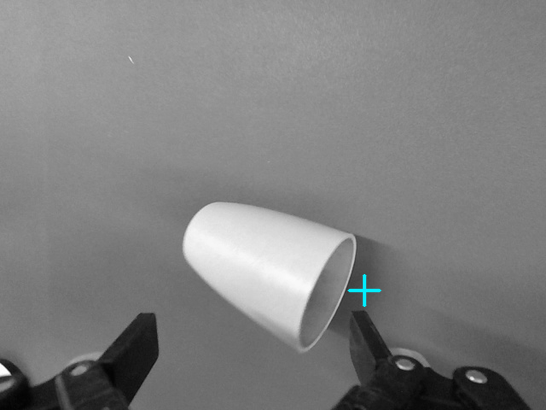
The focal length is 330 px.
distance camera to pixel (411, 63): 0.20 m.
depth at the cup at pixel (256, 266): 0.19 m.
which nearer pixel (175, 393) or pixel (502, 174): Pixel (502, 174).
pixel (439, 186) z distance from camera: 0.20 m.
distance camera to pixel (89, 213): 0.36 m.
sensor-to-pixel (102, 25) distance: 0.31 m.
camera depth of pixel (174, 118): 0.29 m.
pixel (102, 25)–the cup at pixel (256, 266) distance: 0.28 m.
